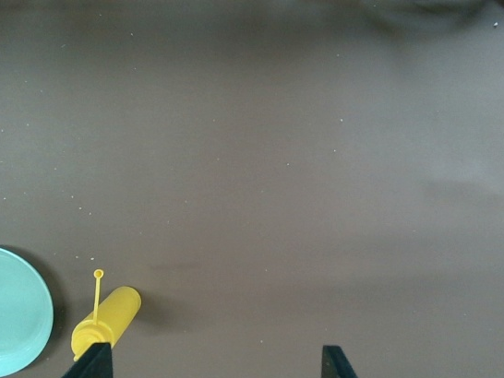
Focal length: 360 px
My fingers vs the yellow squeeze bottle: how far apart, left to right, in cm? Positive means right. -15.2
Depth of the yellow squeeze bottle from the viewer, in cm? 43.0
